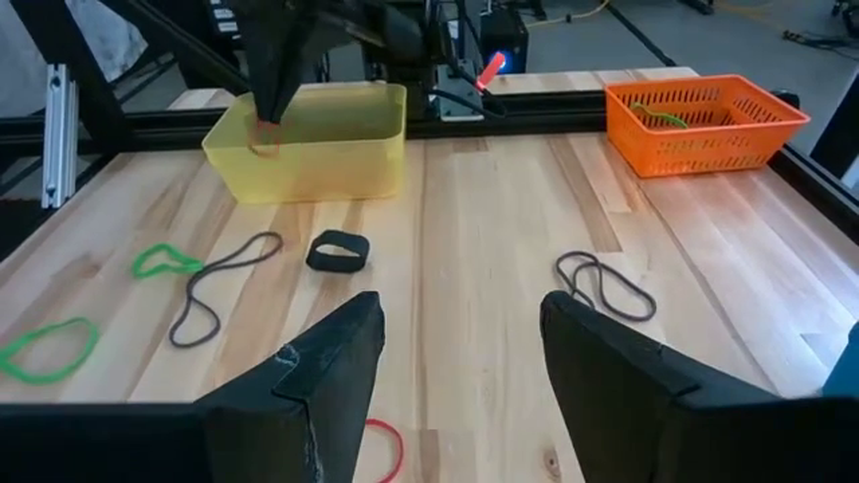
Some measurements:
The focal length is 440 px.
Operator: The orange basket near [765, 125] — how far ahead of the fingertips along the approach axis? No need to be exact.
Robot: About 30cm
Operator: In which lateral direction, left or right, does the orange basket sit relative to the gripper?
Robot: Right
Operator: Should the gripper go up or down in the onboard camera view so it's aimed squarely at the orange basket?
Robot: Up
